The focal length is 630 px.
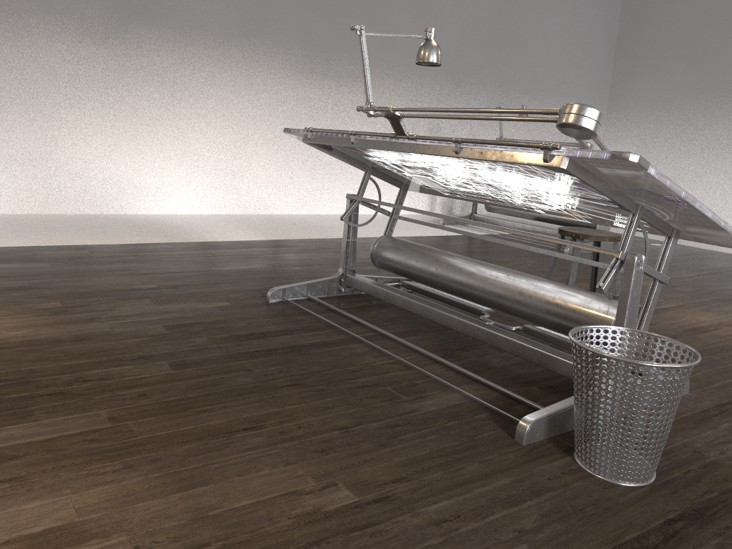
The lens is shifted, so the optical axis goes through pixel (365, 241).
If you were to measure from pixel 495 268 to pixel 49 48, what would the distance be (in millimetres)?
4552

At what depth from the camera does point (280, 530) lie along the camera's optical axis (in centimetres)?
143

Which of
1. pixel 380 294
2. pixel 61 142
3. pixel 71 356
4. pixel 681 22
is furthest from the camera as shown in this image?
pixel 681 22

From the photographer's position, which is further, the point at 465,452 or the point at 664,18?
the point at 664,18

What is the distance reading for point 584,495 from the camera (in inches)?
66.4

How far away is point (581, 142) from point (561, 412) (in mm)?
853

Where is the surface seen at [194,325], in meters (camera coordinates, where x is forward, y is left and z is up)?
(2.84, 0.77, -0.38)

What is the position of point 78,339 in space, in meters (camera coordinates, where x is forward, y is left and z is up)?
(2.53, 1.15, -0.39)

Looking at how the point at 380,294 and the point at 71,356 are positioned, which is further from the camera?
the point at 380,294

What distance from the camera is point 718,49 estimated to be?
28.5ft

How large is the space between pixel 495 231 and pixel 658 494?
550 centimetres

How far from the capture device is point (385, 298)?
3251 mm

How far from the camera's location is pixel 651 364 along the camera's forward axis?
1645mm

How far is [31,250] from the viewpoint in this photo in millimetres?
4098

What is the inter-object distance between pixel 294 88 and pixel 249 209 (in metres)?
1.40

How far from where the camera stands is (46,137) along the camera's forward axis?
5.56 metres

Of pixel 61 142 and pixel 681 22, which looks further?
pixel 681 22

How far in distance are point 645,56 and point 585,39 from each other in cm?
96

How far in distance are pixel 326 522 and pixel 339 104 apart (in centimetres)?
616

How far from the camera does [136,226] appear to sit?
5.41 meters

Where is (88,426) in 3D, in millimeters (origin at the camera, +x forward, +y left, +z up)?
(1841, 805, -538)

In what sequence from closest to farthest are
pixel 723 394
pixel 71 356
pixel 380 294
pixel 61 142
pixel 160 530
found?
pixel 160 530, pixel 71 356, pixel 723 394, pixel 380 294, pixel 61 142

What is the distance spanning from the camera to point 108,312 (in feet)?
9.60
